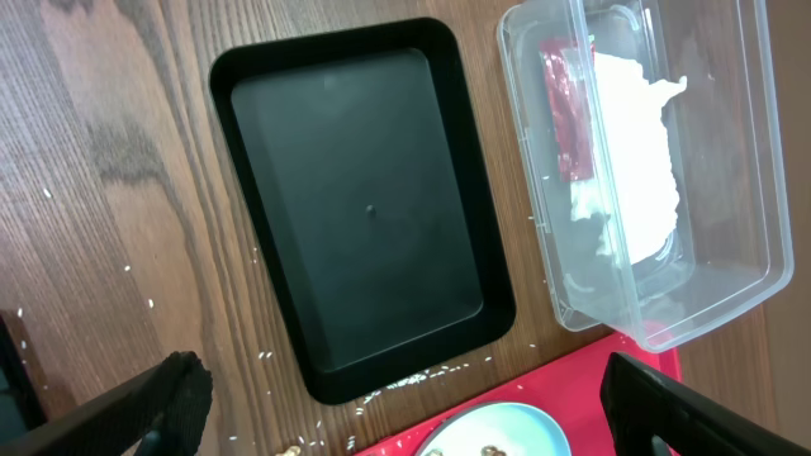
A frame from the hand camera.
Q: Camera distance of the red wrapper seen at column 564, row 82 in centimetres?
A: roughly 38.6 cm
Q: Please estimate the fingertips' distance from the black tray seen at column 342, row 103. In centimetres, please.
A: roughly 28.6 cm
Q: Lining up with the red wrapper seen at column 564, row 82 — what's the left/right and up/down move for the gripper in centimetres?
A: right 14.9 cm / up 2.6 cm
